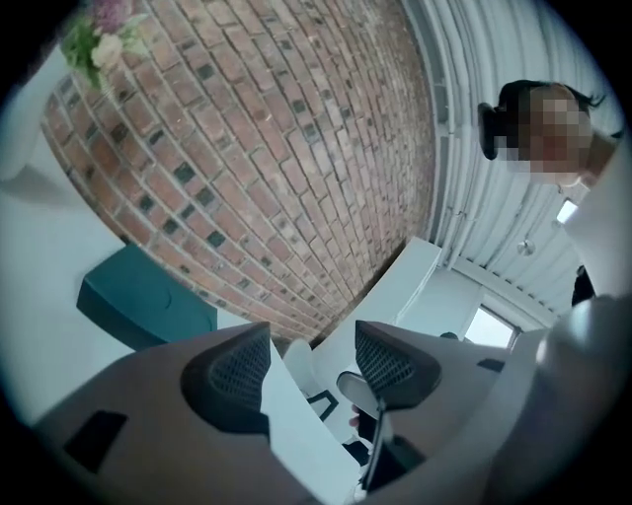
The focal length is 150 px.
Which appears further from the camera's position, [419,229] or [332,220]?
[419,229]

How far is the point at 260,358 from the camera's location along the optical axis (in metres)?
0.08

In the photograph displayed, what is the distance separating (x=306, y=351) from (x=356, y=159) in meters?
1.00

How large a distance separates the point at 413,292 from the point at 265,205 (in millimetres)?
1063

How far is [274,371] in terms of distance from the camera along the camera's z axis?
15.52 inches

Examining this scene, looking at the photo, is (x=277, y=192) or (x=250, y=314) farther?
(x=250, y=314)

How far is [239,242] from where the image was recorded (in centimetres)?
42.7

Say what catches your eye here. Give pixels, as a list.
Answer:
- person (552,149)

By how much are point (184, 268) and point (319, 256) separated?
1.668ft

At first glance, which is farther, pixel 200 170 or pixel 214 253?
pixel 214 253

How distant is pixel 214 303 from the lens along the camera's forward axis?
1.481 ft

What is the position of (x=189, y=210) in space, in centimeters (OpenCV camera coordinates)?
(-31.8, -10.1, 30.8)

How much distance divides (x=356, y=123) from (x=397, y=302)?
3.454 ft

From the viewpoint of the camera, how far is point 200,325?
0.23m

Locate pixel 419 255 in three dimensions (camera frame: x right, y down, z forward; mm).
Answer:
(833, 45, 1056)

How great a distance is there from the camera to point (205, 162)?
0.28 m

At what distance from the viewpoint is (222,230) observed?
38.3 centimetres

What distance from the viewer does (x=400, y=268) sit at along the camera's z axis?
1.07 metres
